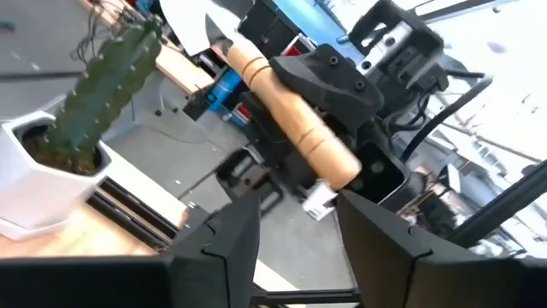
On the wrist camera, does the arm need to shift up or down to be pointed dead at the wooden handle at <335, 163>?

Up

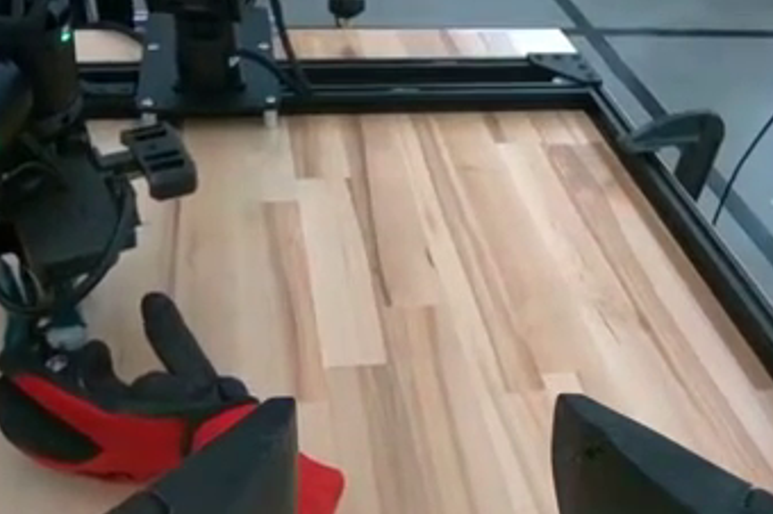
On the wrist camera, does the arm need to shift up or down to be pointed dead at the glove at <101, 428>?

Down

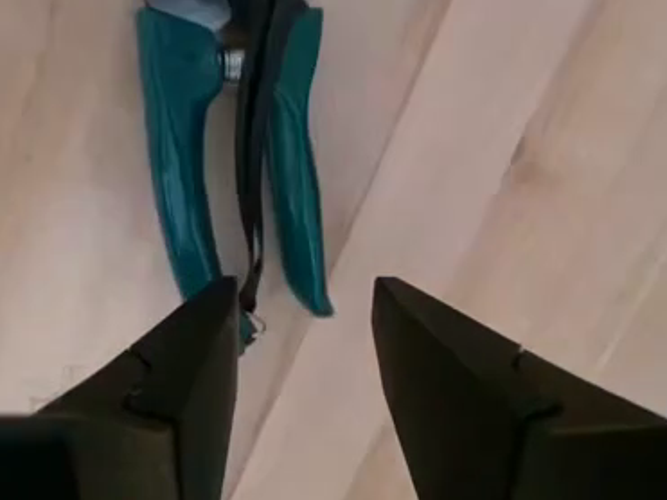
On the wrist camera, does the arm need to shift up or down to be pointed dead at the dark green pruner handle at <290, 141>?

Up

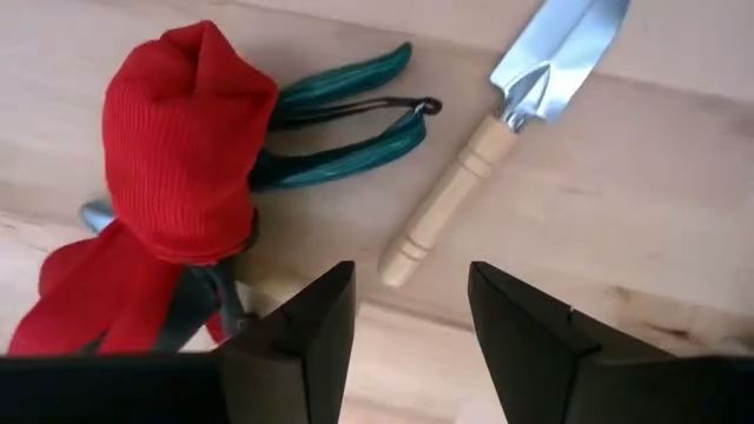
On the wrist camera, does the arm need to shift up or down to be pointed dead at the handle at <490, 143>?

Up

